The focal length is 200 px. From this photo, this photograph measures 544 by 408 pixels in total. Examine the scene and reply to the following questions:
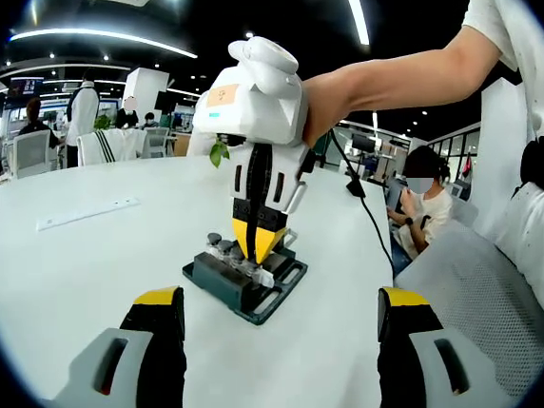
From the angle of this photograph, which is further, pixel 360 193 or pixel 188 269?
pixel 360 193

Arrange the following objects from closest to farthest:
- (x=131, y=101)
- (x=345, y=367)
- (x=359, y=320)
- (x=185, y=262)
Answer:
(x=345, y=367) < (x=359, y=320) < (x=185, y=262) < (x=131, y=101)

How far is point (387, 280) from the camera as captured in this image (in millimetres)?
318

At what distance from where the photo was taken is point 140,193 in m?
0.49

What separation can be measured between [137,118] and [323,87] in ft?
14.25

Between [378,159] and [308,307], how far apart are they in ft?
15.47

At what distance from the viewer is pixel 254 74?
0.331ft

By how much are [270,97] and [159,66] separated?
19.651 ft

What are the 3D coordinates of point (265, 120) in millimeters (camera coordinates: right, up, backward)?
(-4, 54, -122)

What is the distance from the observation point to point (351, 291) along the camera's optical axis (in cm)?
28.1

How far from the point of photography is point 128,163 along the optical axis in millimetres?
816

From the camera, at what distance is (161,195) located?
510 mm

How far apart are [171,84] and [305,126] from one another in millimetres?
6362

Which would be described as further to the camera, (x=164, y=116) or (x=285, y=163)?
(x=164, y=116)

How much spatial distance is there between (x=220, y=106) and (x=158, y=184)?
1.943ft

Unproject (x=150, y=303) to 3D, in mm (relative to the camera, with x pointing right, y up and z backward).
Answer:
(-58, -47, -74)

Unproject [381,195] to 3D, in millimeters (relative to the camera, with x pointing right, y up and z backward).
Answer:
(700, 56, -1147)

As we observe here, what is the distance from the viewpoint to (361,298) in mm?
266

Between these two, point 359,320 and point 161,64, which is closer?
point 359,320

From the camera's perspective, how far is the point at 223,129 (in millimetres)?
124

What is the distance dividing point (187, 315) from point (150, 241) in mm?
176

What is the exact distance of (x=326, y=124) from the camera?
0.560 ft

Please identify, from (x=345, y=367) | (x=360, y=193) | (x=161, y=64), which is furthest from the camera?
(x=161, y=64)
